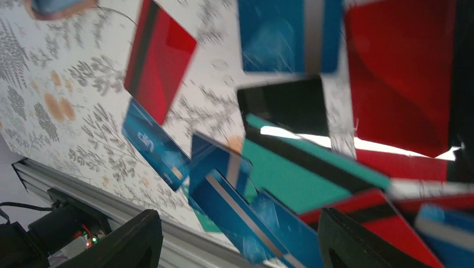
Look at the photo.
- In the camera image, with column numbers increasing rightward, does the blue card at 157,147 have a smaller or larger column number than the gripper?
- smaller
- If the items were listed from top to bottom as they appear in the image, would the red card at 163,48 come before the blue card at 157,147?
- yes
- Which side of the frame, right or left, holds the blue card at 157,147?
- left
